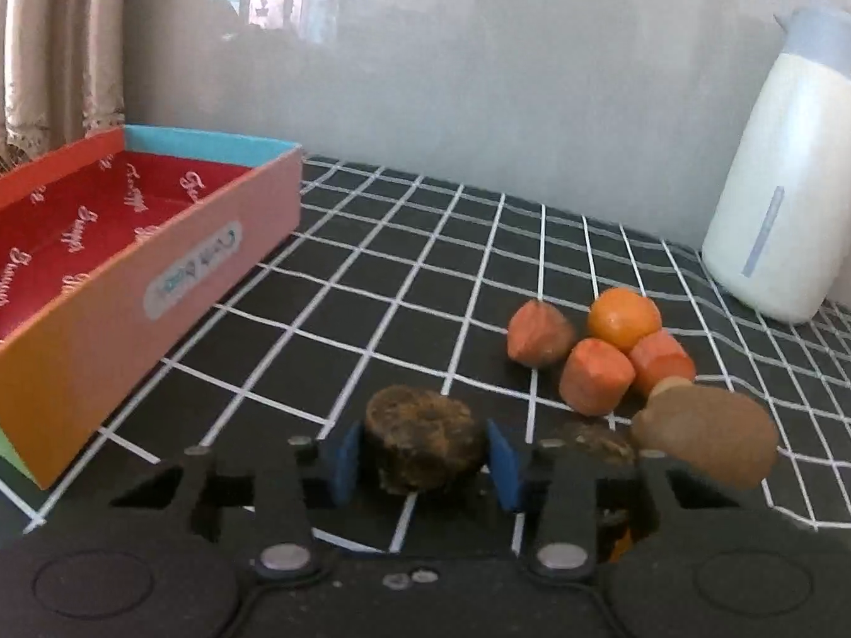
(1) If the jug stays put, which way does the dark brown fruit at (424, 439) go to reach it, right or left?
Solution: Right
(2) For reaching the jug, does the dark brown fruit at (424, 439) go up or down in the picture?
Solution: Up
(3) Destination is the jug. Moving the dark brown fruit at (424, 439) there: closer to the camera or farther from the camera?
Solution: Farther
